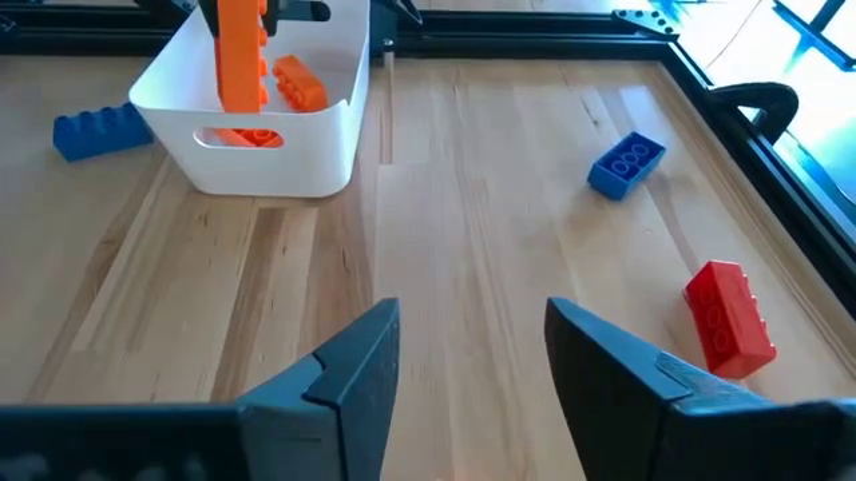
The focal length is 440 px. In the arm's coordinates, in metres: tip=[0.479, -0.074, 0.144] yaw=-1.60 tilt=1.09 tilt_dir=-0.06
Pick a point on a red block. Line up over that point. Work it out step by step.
Red block: pixel (738, 348)
Spot straight below the gripper: (442, 475)
Gap right in the picture ≈ 0.165 m
Gap up in the picture ≈ 0.058 m
Picture right, in the arm's axes = (cos(yaw), sin(yaw)) = (cos(-1.60), sin(-1.60)) = (-0.029, -1.000)
Picture up, in the arm's axes = (-sin(yaw), cos(yaw)) = (1.000, -0.029)
Move = gap right · picture right + gap up · picture up = 0.165 · (-0.029, -1.000) + 0.058 · (1.000, -0.029) = (0.053, -0.167) m
Target = tip + move = (0.479, -0.074) + (0.053, -0.167) = (0.532, -0.241) m
Length of the move = √(0.053² + (-0.167)²) = 0.175 m
Lined up already (within 0.02 m)? 0.175 ≥ 0.02, so no
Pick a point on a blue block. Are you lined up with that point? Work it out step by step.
Blue block: pixel (104, 131)
Spot straight below the gripper: (442, 475)
Gap right in the picture ≈ -0.274 m
Gap up in the picture ≈ 0.242 m
Picture right, in the arm's axes = (cos(yaw), sin(yaw)) = (cos(-1.60), sin(-1.60)) = (-0.029, -1.000)
Picture up, in the arm's axes = (-sin(yaw), cos(yaw)) = (1.000, -0.029)
Move = gap right · picture right + gap up · picture up = -0.274 · (-0.029, -1.000) + 0.242 · (1.000, -0.029) = (0.250, 0.267) m
Target = tip + move = (0.479, -0.074) + (0.250, 0.267) = (0.729, 0.193) m
Length of the move = √(0.250² + 0.267²) = 0.366 m
Lined up (within 0.02 m)? 0.366 ≥ 0.02, so no
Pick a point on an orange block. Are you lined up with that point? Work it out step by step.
Orange block: pixel (301, 88)
Spot straight below the gripper: (442, 475)
Gap right in the picture ≈ -0.121 m
Gap up in the picture ≈ 0.289 m
Picture right, in the arm's axes = (cos(yaw), sin(yaw)) = (cos(-1.60), sin(-1.60)) = (-0.029, -1.000)
Picture up, in the arm's axes = (-sin(yaw), cos(yaw)) = (1.000, -0.029)
Move = gap right · picture right + gap up · picture up = -0.121 · (-0.029, -1.000) + 0.289 · (1.000, -0.029) = (0.293, 0.113) m
Target = tip + move = (0.479, -0.074) + (0.293, 0.113) = (0.772, 0.039) m
Length of the move = √(0.293² + 0.113²) = 0.314 m
Lined up (within 0.02 m)? 0.314 ≥ 0.02, so no
